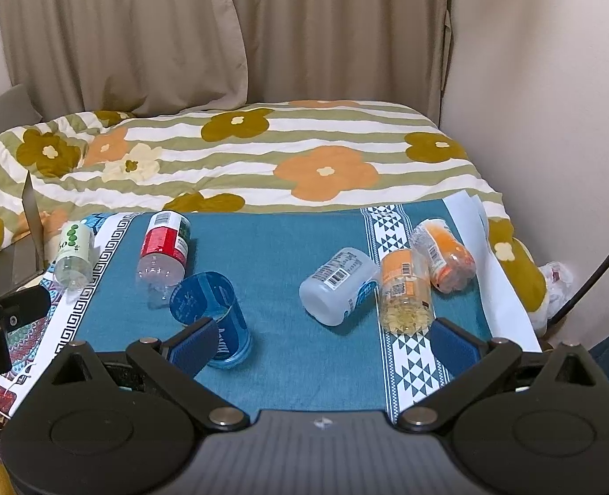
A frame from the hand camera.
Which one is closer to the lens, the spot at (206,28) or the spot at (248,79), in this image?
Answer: The spot at (206,28)
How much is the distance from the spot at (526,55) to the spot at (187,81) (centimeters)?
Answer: 134.1 cm
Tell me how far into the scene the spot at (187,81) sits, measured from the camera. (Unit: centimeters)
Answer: 128.9 cm
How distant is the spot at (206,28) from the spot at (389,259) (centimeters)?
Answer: 127.9 cm
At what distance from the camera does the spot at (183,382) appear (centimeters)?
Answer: 6.9 cm
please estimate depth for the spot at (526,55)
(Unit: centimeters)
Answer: 68.4 cm
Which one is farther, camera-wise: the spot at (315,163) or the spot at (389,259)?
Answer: The spot at (315,163)
